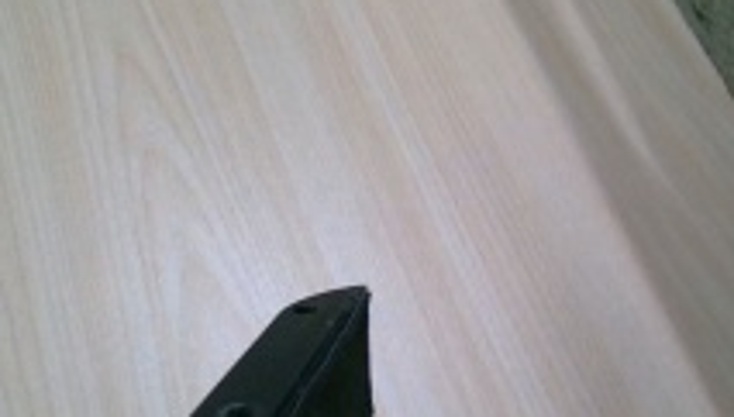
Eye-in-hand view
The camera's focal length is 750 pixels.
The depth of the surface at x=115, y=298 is 235 mm.
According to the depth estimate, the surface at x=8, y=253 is 254 mm from the camera.
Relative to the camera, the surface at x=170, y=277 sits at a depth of 232 mm.
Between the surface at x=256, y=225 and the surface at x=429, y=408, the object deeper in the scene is the surface at x=256, y=225.
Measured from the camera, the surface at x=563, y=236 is 196 mm away.
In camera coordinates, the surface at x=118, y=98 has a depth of 264 mm.
